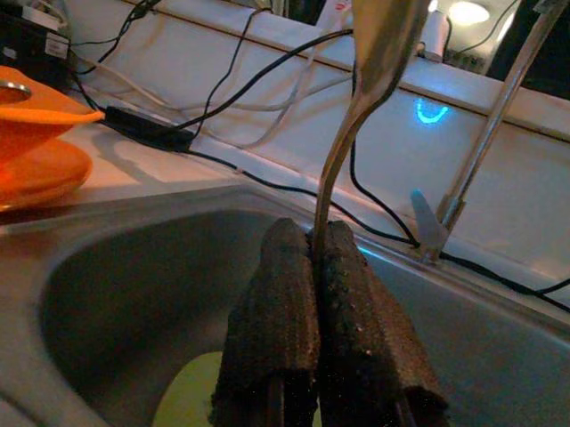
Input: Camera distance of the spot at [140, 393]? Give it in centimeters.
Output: 31.2 cm, roughly.
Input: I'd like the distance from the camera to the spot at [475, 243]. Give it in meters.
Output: It's about 0.484 m away.
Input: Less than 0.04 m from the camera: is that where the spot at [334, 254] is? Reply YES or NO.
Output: NO
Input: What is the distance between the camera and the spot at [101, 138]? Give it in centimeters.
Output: Maybe 47.4 cm.
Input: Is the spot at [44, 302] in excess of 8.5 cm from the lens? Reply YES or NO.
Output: YES
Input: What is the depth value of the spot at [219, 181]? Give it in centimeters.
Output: Close to 48.2 cm.
